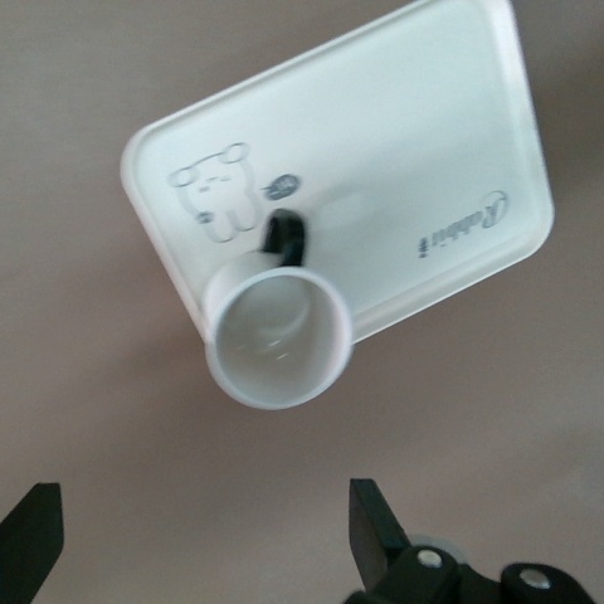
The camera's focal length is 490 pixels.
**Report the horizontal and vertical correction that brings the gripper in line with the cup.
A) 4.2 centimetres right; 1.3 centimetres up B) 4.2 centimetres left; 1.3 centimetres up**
A

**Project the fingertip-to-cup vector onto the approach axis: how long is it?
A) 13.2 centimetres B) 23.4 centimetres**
B

